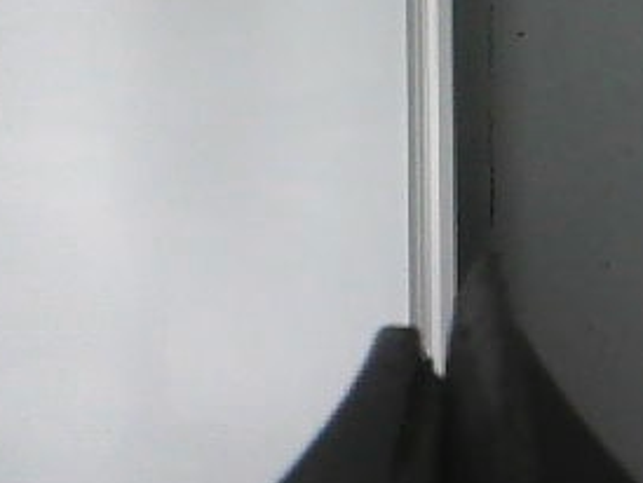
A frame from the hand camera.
Tell me how far into the scene the spot at pixel 90,148 sits, measured from the camera. (in cm)
Answer: 30 centimetres from the camera.
For this photo, is the spot at pixel 52,146 or the spot at pixel 346,87 closer to the camera?
Answer: The spot at pixel 52,146 is closer to the camera.
If I drew a straight line from the spot at pixel 346,87 to the spot at pixel 146,69, how long would it be, in cm?
Answer: About 6 centimetres.
I need the actual distance from the spot at pixel 52,146 to the spot at pixel 367,146, not the on-screen one. (in cm)
Answer: Estimated: 10 centimetres.
Depth reading at the spot at pixel 367,146, in cm?
Answer: Estimated at 35 centimetres.
Kindly provide the distance between the spot at pixel 50,209 and the spot at pixel 73,134. (in cm)
Answer: 2 centimetres
Quick one: depth of the spot at pixel 50,209, in cm?
Answer: It's 30 centimetres away.
